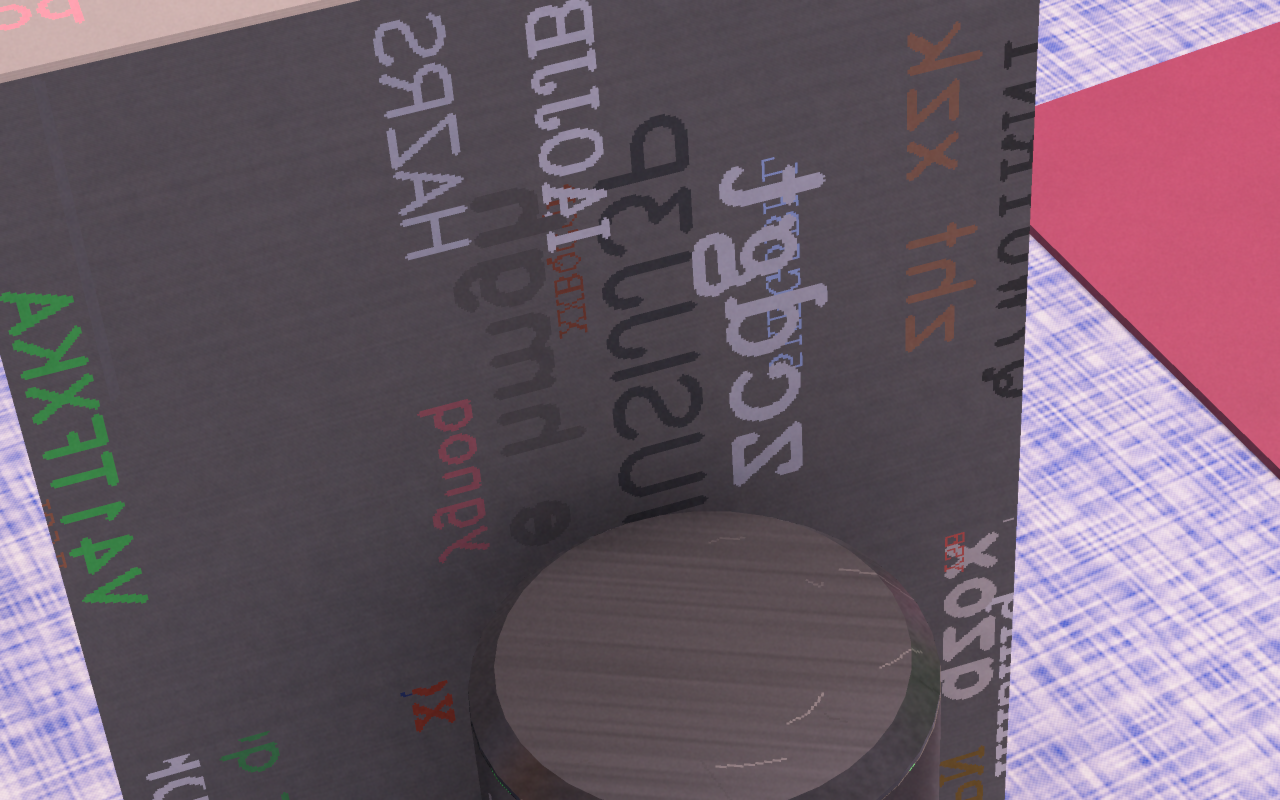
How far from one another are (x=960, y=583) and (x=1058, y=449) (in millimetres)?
139

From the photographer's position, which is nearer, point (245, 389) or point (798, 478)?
point (245, 389)

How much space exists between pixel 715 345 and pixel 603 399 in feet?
0.060

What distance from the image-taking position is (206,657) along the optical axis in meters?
0.407

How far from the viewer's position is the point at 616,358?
397mm

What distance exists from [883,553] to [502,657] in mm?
86

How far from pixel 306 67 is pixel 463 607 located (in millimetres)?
103

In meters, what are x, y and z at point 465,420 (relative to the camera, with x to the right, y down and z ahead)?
(-0.025, 0.003, 0.395)

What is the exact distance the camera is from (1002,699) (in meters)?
0.476

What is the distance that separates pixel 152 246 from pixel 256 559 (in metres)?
0.060

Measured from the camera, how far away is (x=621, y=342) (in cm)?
39.6

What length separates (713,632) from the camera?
0.381m

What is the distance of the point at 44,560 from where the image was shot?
0.578m

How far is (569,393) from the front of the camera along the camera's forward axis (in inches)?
15.69

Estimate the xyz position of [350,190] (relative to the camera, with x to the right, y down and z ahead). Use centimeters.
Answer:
(-3.9, -2.8, 36.4)

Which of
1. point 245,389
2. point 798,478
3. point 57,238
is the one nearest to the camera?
point 57,238

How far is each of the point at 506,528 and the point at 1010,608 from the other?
0.098m

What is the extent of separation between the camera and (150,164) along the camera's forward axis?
35.1 cm

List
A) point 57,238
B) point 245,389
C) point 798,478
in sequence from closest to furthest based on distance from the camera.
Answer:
point 57,238 < point 245,389 < point 798,478

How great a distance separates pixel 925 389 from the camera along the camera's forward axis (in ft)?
1.385

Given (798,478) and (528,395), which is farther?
(798,478)

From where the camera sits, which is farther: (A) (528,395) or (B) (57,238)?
(A) (528,395)

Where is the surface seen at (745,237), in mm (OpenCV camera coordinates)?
(15, -23, 391)
